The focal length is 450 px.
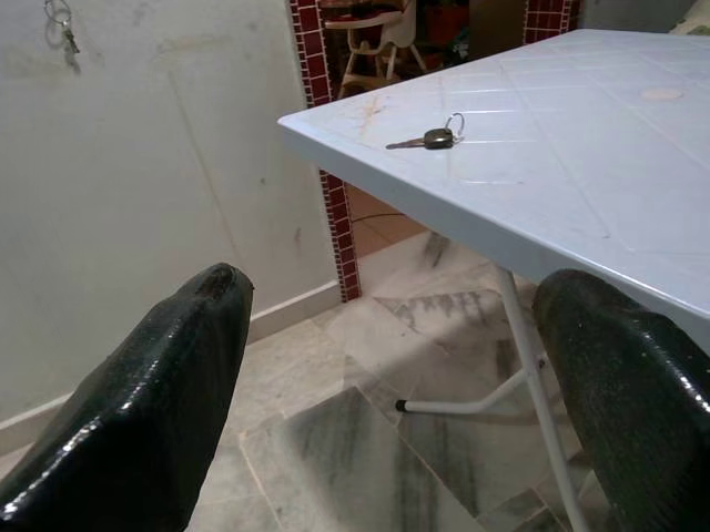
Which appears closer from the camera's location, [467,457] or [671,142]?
[671,142]

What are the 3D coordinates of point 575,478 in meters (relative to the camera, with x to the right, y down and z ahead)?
(0.440, 0.440, 0.892)

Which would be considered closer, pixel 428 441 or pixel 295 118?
pixel 295 118

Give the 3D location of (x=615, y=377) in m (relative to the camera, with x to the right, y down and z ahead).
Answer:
(0.043, 0.020, 0.073)

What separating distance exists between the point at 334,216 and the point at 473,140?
2.569ft

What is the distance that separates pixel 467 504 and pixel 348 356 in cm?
48.3

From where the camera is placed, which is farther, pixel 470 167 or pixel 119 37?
pixel 119 37

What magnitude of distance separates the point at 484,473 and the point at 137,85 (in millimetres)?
1088

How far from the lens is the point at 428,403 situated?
101.4cm

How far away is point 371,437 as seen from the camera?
40.30 inches

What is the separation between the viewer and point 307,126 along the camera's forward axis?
2.139 ft

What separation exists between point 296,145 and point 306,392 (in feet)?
2.332

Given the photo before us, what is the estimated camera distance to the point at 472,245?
39.4cm

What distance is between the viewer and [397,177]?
1.520ft

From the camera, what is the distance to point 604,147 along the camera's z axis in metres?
0.460

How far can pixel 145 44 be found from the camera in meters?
0.932

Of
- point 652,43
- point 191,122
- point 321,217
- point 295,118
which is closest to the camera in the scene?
point 295,118

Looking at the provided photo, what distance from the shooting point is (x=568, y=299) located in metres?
0.090

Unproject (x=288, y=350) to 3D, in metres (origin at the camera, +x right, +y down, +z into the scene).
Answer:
(-0.189, 0.266, 1.291)

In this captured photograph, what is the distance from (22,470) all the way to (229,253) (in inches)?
46.60

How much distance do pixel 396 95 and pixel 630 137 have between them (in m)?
0.375

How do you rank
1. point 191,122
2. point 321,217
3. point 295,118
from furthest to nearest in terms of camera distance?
point 321,217, point 191,122, point 295,118

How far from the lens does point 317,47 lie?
106.6cm
